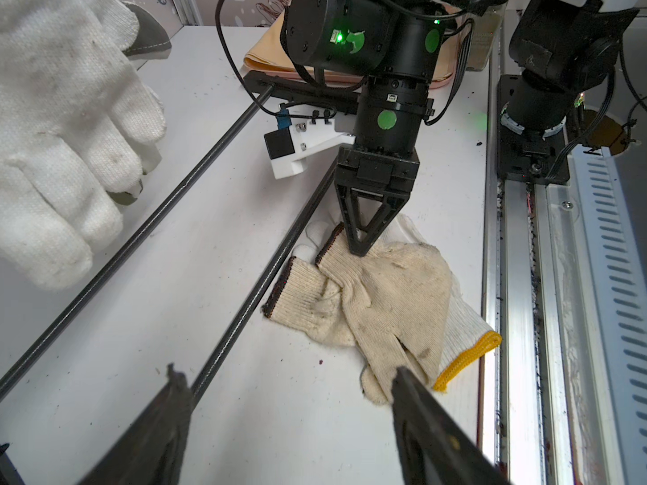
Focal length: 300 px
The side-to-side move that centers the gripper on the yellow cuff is 17.6 centimeters right.
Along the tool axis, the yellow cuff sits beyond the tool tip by 12.3 centimeters.
